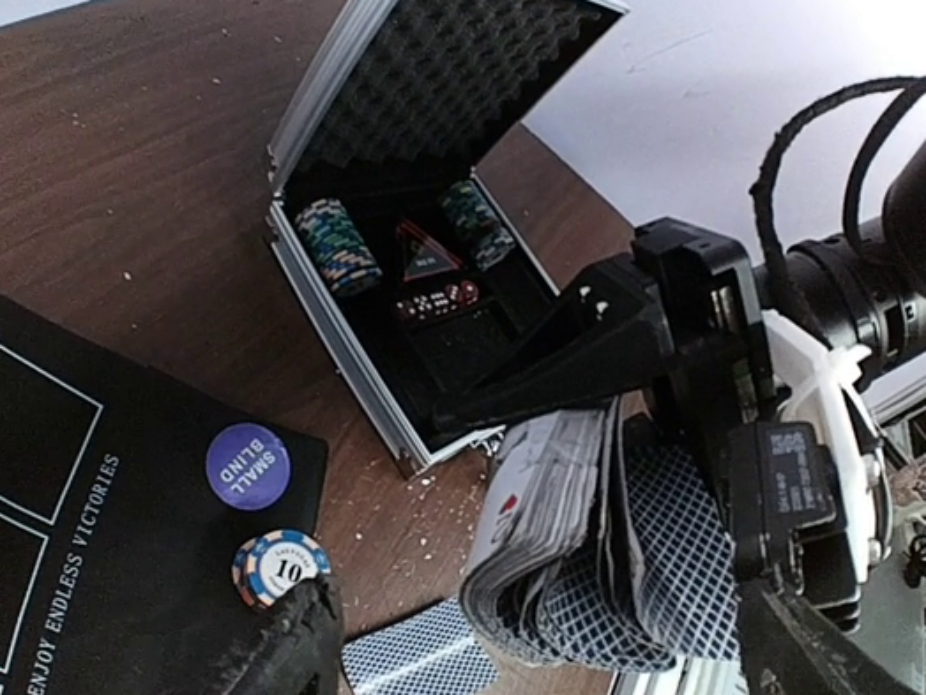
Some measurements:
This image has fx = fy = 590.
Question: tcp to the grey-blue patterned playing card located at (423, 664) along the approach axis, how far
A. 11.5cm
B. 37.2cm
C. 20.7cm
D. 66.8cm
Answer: A.

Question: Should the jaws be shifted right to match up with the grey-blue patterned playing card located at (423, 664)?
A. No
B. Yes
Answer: A.

